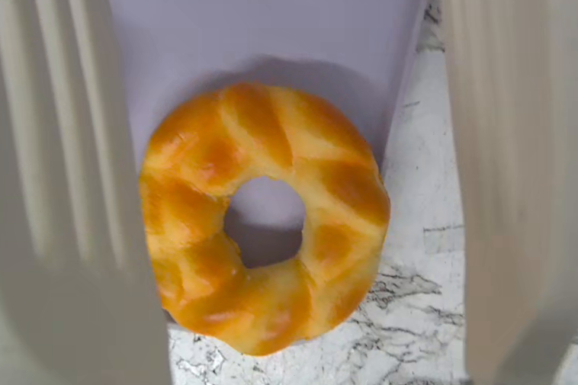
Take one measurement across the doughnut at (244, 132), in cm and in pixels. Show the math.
Real span ~ 10.2 cm
Edge pixels: (222, 89), (304, 339)
Apparent span = sqrt((304 - 222)**2 + (339 - 89)**2) = 263 px
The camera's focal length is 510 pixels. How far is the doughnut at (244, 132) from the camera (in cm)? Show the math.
Distance from the camera = focal length * real span / apparent span = 510 * 10.2 / 263 = 19.8 cm
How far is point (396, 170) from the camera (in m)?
0.24
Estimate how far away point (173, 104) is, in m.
0.22
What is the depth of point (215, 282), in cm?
21.0
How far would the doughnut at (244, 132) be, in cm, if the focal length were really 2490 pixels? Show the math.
Distance from the camera = focal length * real span / apparent span = 2490 * 10.2 / 263 = 96.6 cm
